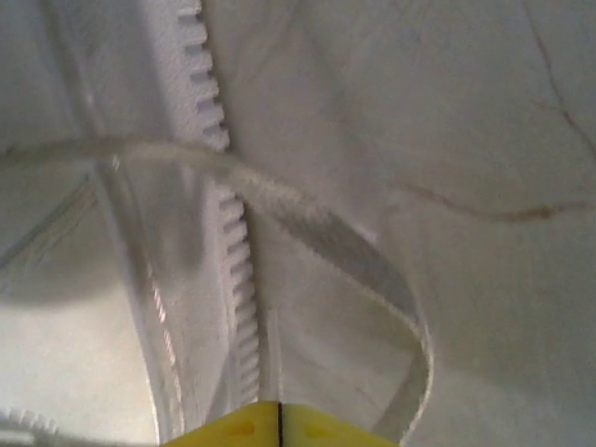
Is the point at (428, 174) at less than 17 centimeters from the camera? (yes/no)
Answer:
Yes
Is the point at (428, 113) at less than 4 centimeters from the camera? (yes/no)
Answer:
No
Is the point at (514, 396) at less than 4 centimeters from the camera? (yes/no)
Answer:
No
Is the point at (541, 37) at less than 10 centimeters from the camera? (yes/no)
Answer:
Yes
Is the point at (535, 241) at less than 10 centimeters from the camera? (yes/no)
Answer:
Yes
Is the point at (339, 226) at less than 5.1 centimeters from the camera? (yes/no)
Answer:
No
